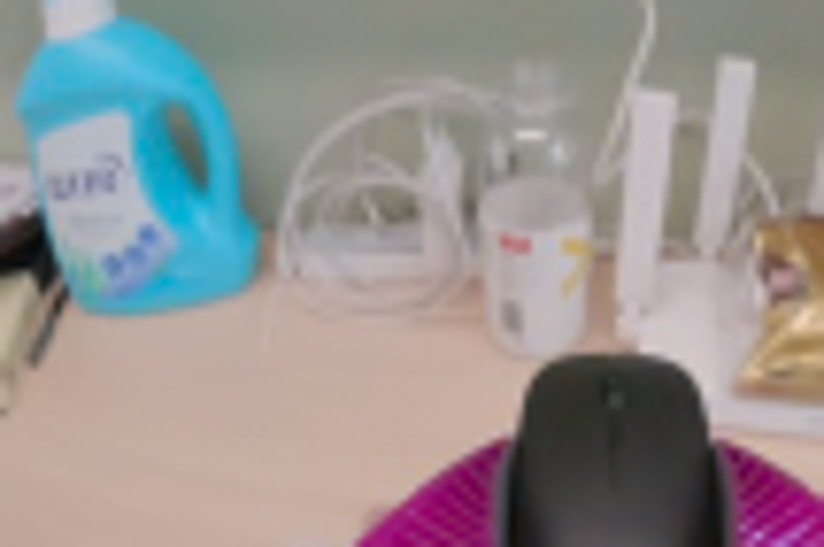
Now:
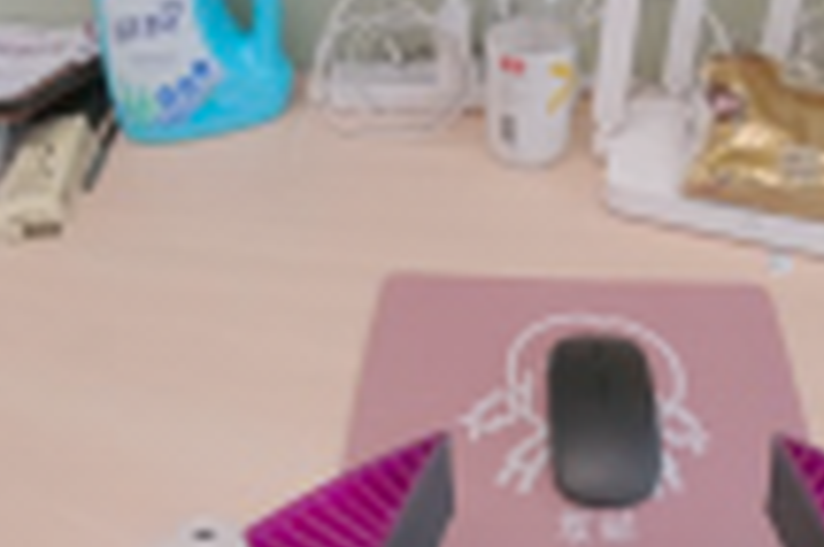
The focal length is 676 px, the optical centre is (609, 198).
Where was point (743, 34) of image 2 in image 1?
[786, 177]
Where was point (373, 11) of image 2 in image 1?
[344, 171]
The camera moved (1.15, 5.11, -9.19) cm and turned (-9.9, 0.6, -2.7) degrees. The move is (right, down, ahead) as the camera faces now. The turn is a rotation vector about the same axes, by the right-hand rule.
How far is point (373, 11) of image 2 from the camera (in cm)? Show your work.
Same point in image 1: (344, 171)
Lens distortion: too large to triangulate
Depth: about 58.5 cm
